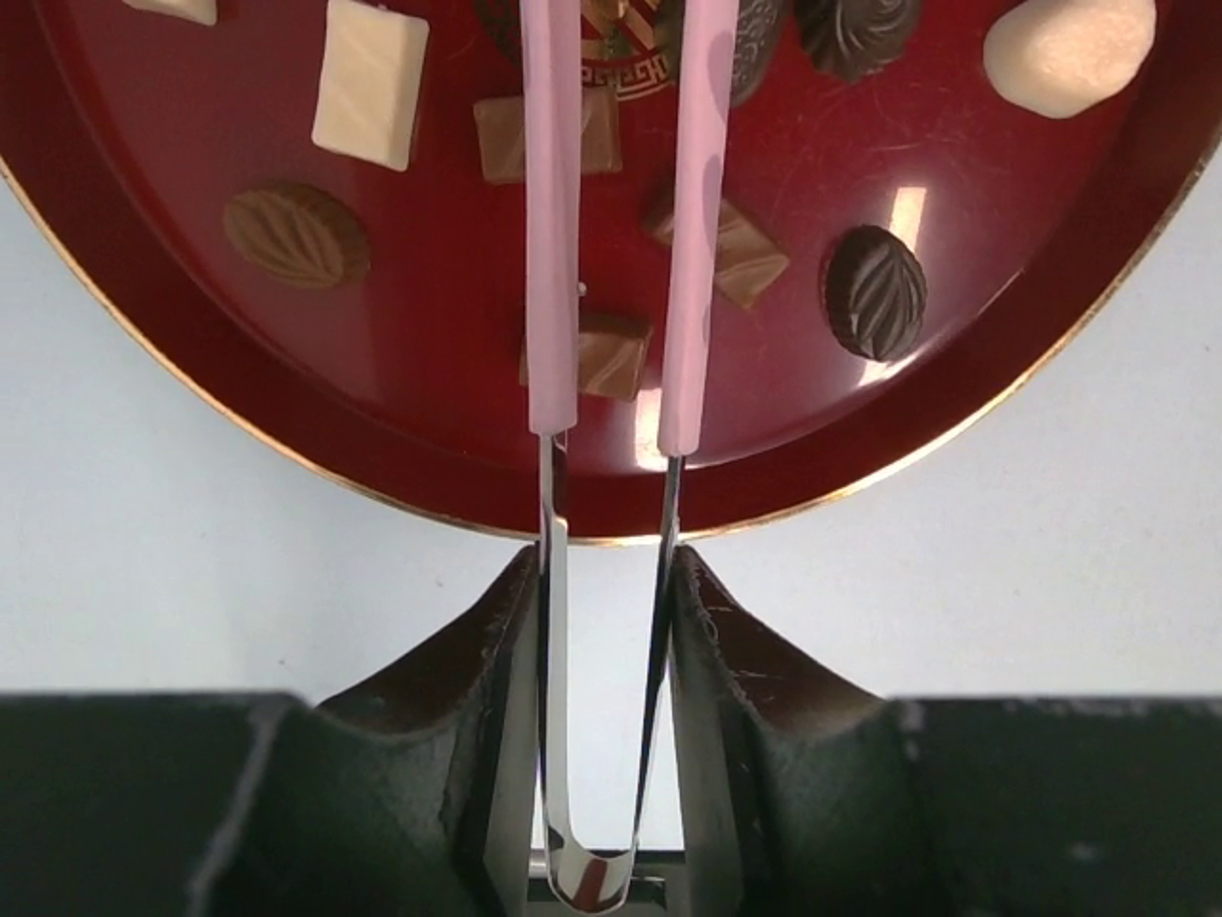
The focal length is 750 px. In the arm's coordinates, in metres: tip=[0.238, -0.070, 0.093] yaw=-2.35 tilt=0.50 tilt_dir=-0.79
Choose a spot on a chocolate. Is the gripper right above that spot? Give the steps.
Chocolate: pixel (875, 277)
Going straight down, the gripper lands at: (609, 424)
Offset right in the picture: about 0.070 m
Offset up in the picture: about 0.044 m
Picture right, in the arm's axes = (cos(yaw), sin(yaw)) = (cos(-2.35), sin(-2.35)) = (-0.703, -0.711)
Picture up, in the arm's axes = (-sin(yaw), cos(yaw)) = (0.711, -0.703)
Move = offset right * picture right + offset up * picture up = 0.070 * (-0.703, -0.711) + 0.044 * (0.711, -0.703) = (-0.018, -0.081) m
New position = tip + move = (0.238, -0.070) + (-0.018, -0.081) = (0.220, -0.151) m
Length of the move = sqrt((-0.018)^2 + (-0.081)^2) = 0.083 m
Lined up (within 0.02 m)? 0.083 >= 0.02, so no
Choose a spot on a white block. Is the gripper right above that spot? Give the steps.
White block: pixel (375, 46)
Going straight down, the gripper lands at: (609, 424)
Offset right in the picture: about -0.054 m
Offset up in the picture: about 0.099 m
Picture right, in the arm's axes = (cos(yaw), sin(yaw)) = (cos(-2.35), sin(-2.35)) = (-0.703, -0.711)
Picture up, in the arm's axes = (-sin(yaw), cos(yaw)) = (0.711, -0.703)
Move = offset right * picture right + offset up * picture up = -0.054 * (-0.703, -0.711) + 0.099 * (0.711, -0.703) = (0.108, -0.031) m
New position = tip + move = (0.238, -0.070) + (0.108, -0.031) = (0.346, -0.101) m
Length of the move = sqrt(0.108^2 + (-0.031)^2) = 0.112 m
Lined up (within 0.02 m)? 0.112 >= 0.02, so no
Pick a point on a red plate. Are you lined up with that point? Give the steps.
Red plate: pixel (138, 115)
Going straight down, the gripper lands at: (609, 424)
Offset right in the picture: about -0.120 m
Offset up in the picture: about 0.086 m
Picture right, in the arm's axes = (cos(yaw), sin(yaw)) = (cos(-2.35), sin(-2.35)) = (-0.703, -0.711)
Picture up, in the arm's axes = (-sin(yaw), cos(yaw)) = (0.711, -0.703)
Move = offset right * picture right + offset up * picture up = -0.120 * (-0.703, -0.711) + 0.086 * (0.711, -0.703) = (0.146, 0.025) m
New position = tip + move = (0.238, -0.070) + (0.146, 0.025) = (0.384, -0.045) m
Length of the move = sqrt(0.146^2 + 0.025^2) = 0.148 m
Lined up (within 0.02 m)? 0.148 >= 0.02, so no
